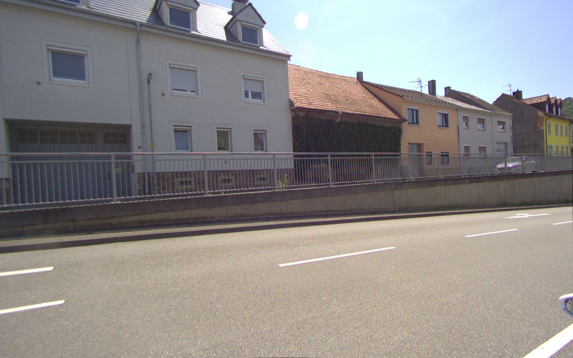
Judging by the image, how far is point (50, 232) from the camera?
7166 millimetres

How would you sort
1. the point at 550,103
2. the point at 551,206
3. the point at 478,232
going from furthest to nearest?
1. the point at 550,103
2. the point at 551,206
3. the point at 478,232

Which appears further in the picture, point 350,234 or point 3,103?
point 3,103

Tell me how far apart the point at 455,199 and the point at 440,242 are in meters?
10.9

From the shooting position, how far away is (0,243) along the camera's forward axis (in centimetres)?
615

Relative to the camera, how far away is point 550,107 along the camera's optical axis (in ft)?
149

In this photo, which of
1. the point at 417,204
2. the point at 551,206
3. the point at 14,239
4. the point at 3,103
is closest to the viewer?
the point at 14,239

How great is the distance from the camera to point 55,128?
516 inches

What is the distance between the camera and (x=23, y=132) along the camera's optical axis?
12547mm

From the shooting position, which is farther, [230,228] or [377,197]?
[377,197]

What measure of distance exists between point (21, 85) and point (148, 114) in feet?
14.9

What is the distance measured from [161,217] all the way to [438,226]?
28.4 feet

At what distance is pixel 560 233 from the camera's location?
8664mm

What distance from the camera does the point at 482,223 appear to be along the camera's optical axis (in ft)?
34.5

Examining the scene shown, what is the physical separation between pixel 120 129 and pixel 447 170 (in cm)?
1715

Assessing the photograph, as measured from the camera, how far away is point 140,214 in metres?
8.18

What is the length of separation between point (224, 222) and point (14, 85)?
32.8 feet

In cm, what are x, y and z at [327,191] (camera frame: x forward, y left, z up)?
(1151, -152, -41)

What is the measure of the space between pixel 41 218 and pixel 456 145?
3208 centimetres

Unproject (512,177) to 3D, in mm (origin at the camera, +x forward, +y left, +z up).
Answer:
(19985, -15255, 227)

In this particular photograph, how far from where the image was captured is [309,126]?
61.7ft

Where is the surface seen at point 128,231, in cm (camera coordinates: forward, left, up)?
(746, 407, -124)

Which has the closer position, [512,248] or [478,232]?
[512,248]
